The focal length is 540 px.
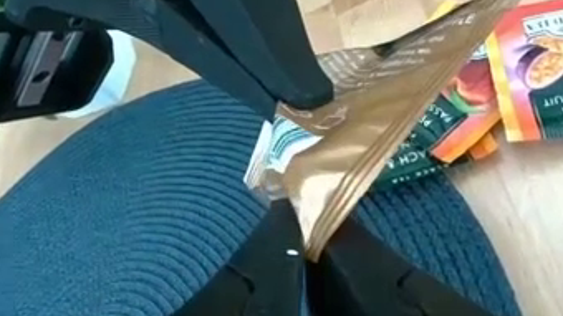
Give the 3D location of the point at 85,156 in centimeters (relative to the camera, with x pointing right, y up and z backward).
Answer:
(-13.7, 0.1, -36.7)

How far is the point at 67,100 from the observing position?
19.9 centimetres

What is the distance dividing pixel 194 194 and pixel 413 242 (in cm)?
12.6

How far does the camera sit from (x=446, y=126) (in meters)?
0.23

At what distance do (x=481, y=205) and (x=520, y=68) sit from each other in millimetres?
62

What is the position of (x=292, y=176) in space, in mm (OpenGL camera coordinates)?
(2, -4, -110)

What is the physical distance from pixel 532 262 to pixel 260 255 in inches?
5.80

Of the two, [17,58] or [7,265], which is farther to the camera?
[7,265]

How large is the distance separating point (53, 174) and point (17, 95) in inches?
8.21

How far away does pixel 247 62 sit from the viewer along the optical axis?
123 mm

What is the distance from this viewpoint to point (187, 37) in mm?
129

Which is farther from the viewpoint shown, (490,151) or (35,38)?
(490,151)

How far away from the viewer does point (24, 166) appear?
40.2 cm

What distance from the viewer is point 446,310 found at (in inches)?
2.49

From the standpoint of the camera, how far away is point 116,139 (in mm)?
359

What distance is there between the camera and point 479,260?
20.0 centimetres

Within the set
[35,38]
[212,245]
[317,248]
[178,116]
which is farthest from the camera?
[178,116]

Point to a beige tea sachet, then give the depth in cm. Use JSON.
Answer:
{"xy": [393, 108], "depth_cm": 11.0}
